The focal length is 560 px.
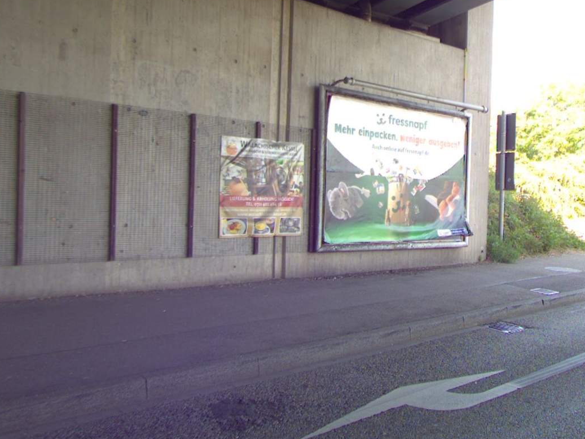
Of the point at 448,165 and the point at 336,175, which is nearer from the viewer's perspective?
the point at 336,175

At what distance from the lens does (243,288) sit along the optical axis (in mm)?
8271

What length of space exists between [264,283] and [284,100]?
9.39 feet

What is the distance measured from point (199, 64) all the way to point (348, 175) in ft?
9.97

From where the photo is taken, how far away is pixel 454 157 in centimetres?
1117

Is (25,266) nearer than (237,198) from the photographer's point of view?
Yes

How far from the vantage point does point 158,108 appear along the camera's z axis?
8.08 m

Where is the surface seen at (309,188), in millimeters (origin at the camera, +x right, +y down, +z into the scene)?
(309, -500, 9459)

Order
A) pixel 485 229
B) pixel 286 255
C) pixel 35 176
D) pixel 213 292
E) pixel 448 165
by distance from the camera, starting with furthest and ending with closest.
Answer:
pixel 485 229, pixel 448 165, pixel 286 255, pixel 213 292, pixel 35 176

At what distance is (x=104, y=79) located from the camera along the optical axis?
770 cm

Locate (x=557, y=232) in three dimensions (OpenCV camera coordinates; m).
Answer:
(7.09, 0.36, 14.24)

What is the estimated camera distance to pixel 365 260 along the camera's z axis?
400 inches

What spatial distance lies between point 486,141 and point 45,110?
8539mm

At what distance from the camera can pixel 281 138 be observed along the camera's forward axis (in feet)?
30.1

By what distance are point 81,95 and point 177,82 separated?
4.19ft

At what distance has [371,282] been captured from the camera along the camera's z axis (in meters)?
8.97

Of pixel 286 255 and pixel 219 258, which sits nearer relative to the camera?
pixel 219 258

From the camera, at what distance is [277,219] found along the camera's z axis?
29.9 feet

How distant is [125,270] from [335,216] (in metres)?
3.46

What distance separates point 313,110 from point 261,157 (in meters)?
1.28

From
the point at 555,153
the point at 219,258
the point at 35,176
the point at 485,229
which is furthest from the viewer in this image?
the point at 555,153

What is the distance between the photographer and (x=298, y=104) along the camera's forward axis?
928 cm

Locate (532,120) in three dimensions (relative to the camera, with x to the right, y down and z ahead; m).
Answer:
(25.97, -10.31, 57.43)
